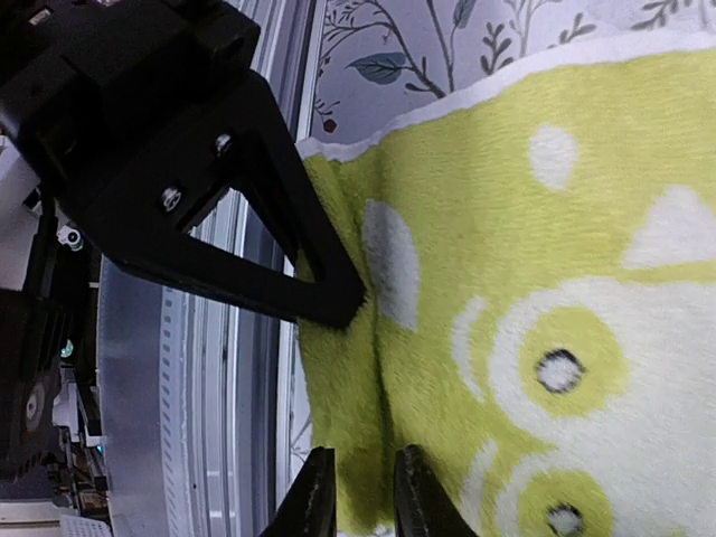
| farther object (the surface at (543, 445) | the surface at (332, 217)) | the surface at (332, 217) |
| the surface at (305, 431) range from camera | 0.141 m |
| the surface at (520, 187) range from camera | 0.083 m |
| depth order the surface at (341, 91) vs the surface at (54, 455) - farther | the surface at (54, 455) |
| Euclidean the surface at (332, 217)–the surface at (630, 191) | 0.084 m |
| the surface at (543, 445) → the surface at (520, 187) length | 0.060 m |
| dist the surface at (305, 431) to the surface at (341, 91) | 0.141 m |
